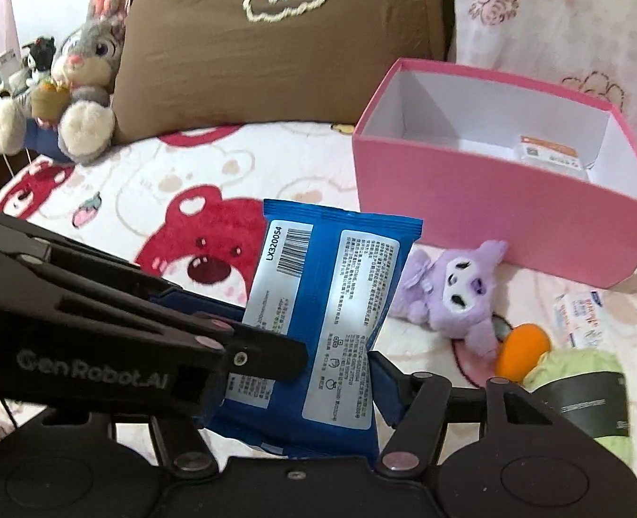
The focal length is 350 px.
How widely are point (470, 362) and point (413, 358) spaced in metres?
0.05

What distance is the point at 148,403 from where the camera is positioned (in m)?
0.06

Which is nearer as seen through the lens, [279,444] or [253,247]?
[279,444]

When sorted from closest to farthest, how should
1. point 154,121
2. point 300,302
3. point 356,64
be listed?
point 300,302, point 356,64, point 154,121

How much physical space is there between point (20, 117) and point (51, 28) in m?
0.90

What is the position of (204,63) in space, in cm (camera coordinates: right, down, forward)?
(-17.6, -31.7, 48.0)

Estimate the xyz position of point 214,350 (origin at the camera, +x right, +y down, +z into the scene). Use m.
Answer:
(-0.023, 0.021, 0.075)

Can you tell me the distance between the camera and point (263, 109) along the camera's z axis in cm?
51.0

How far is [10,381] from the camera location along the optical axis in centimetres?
4.1

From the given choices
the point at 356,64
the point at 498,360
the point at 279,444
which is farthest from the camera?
the point at 356,64

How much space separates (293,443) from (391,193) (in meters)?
0.23

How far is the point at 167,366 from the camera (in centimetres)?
6.6

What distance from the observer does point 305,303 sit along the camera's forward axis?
0.14 metres

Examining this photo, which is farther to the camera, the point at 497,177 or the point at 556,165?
the point at 556,165

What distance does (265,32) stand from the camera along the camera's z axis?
0.42 meters

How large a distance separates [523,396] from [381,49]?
43.3cm

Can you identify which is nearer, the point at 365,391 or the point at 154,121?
the point at 365,391

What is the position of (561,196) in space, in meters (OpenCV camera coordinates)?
(0.188, -0.050, 0.221)

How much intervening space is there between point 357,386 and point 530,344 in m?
0.17

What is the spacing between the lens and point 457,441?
207mm

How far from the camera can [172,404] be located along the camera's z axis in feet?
0.23

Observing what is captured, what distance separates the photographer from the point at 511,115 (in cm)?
37.0

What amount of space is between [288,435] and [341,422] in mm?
21
